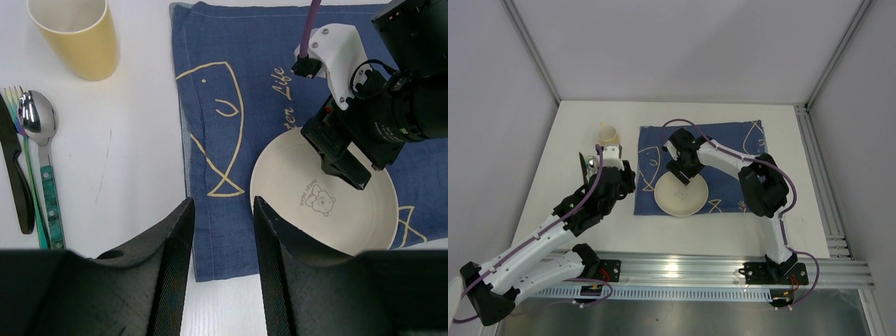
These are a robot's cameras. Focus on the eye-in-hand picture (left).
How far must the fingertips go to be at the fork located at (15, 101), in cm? 34.8 centimetres
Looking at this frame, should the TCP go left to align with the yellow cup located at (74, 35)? yes
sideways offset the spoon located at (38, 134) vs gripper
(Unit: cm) left 22.4 centimetres
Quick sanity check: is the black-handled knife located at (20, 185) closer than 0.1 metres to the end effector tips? no
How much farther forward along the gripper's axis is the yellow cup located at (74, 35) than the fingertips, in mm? 208 millimetres
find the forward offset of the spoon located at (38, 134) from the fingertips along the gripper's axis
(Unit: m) 0.162 metres
